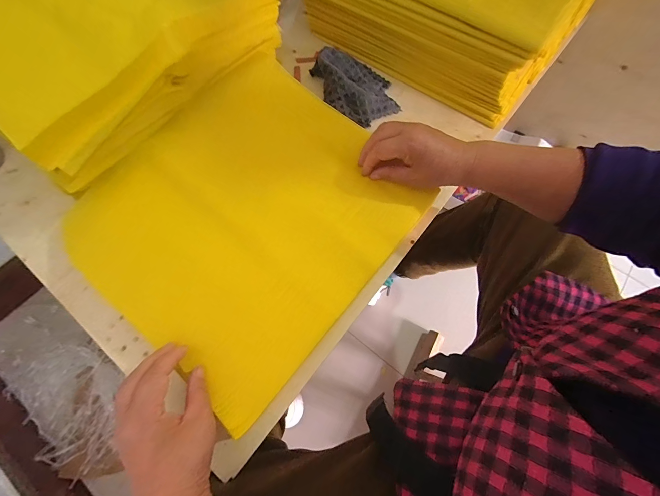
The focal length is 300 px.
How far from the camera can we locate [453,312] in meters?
0.740

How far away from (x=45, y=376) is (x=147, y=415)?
708mm

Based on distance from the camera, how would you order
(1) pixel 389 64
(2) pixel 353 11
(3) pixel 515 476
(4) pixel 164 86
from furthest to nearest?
(1) pixel 389 64 → (2) pixel 353 11 → (4) pixel 164 86 → (3) pixel 515 476

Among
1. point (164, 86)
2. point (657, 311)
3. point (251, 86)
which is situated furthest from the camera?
point (251, 86)

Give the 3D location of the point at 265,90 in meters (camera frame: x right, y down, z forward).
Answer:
(-0.089, -0.218, 0.422)

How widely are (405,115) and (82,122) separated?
0.426 meters

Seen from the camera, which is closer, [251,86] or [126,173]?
[126,173]

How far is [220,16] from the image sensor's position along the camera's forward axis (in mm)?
384

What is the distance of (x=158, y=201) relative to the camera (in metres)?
0.364

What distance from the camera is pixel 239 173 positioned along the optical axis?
0.376m

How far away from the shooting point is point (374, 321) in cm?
77.0

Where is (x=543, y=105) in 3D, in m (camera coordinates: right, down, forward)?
(0.537, -0.358, 0.763)

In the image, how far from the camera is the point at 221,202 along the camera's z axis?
0.361 metres

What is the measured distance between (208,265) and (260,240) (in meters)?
0.063

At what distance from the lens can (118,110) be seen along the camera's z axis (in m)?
0.332

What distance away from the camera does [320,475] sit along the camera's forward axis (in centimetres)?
30.3

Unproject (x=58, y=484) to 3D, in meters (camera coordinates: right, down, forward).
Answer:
(-0.535, 0.464, 0.598)

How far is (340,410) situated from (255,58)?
0.716 meters

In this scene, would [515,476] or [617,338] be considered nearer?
[515,476]

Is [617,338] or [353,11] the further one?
[353,11]

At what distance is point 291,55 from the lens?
538mm

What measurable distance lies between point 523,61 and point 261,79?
34.1cm

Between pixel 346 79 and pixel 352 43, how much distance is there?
11.9 cm
